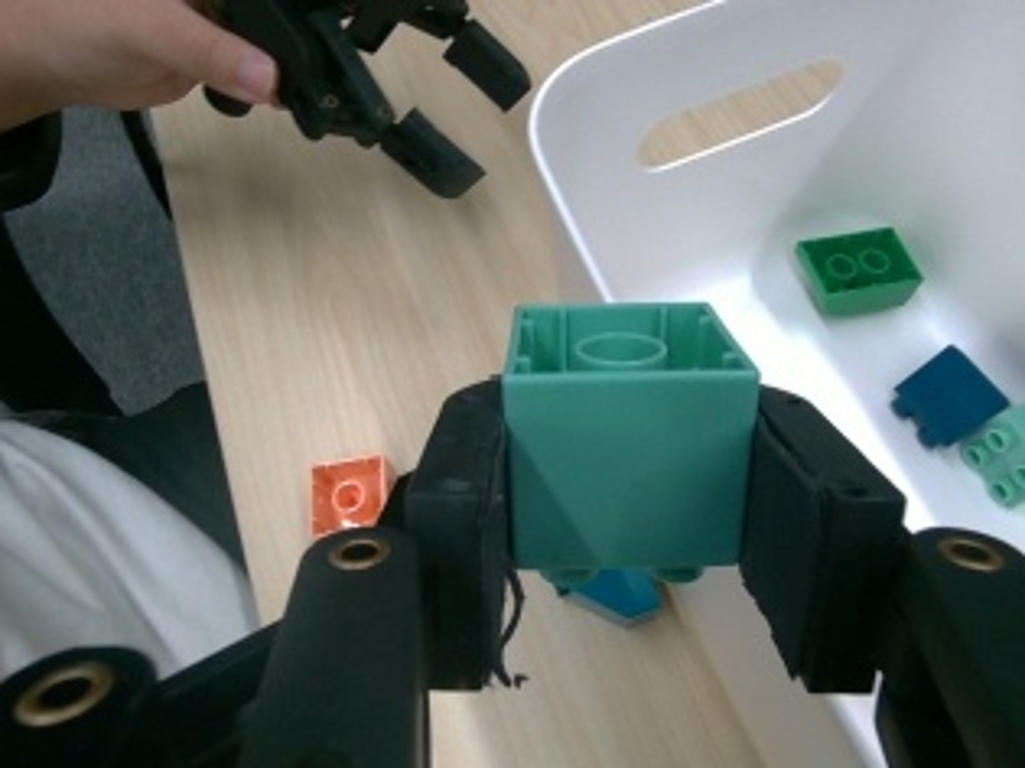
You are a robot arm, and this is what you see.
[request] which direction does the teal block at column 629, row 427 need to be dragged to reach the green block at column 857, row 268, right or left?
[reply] right
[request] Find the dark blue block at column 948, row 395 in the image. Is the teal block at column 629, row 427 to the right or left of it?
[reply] left
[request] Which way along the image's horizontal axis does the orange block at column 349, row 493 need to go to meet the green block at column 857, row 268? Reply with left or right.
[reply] right
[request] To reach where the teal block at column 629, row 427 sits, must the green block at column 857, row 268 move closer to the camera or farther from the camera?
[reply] closer
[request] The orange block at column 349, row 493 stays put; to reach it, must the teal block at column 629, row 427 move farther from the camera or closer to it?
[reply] farther
